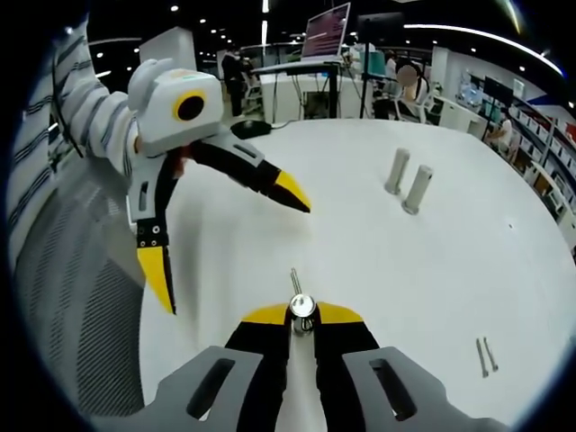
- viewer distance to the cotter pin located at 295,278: 6.6 inches
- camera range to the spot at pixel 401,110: 62.0 inches
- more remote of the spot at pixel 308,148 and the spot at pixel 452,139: the spot at pixel 452,139
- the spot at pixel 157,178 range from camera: 4.7 inches
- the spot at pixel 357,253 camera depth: 7.3 inches
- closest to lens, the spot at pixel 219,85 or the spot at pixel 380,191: the spot at pixel 219,85
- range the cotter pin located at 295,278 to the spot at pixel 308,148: 10.4 inches
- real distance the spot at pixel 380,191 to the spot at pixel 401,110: 79.1 inches
